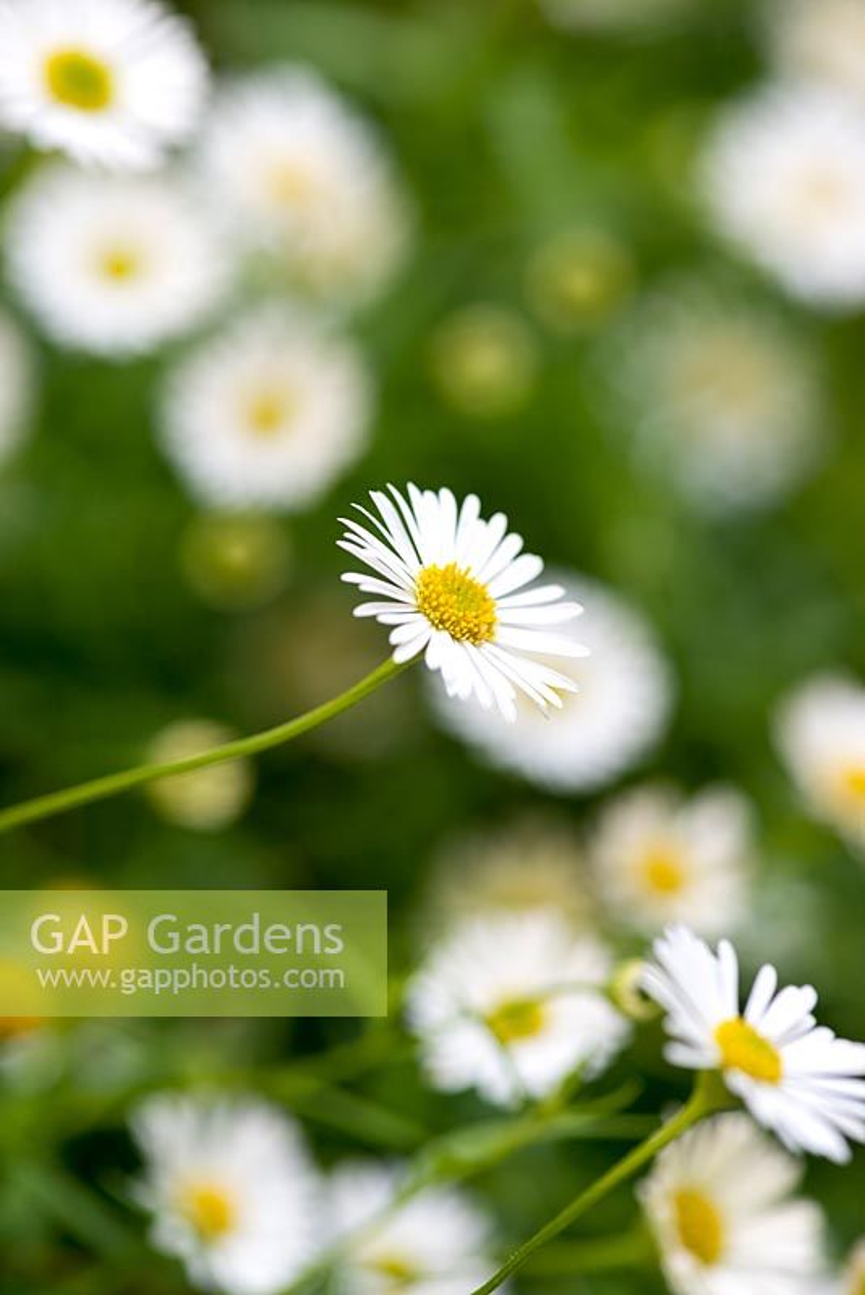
nearest pick (the spot at (117,963), the yellow pollen disc at (455,602)) ... the yellow pollen disc at (455,602)
nearest pick (the erigeron karvinskianus flower at (460,599), the spot at (91,968)) ... the erigeron karvinskianus flower at (460,599)
the spot at (726,1080) depth (from camera) ... 17 centimeters
depth at the spot at (707,1017) ... 17 centimeters
estimated 3D distance, the erigeron karvinskianus flower at (460,599) to the spot at (117,963) ... 7 centimeters
Euclidean the yellow pollen disc at (455,602)–the spot at (726,1080) ... 4 centimeters
